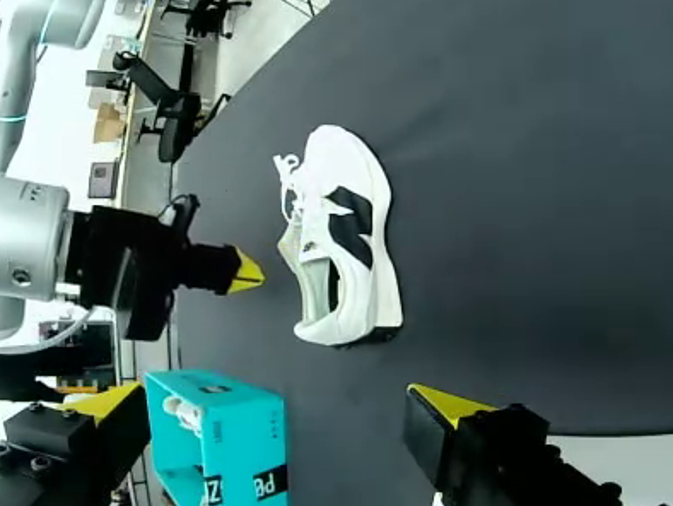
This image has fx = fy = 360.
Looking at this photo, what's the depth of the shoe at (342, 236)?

Close to 0.40 meters.

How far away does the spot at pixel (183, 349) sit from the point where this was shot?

0.99 meters from the camera.

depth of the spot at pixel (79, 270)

Around 0.23 meters.

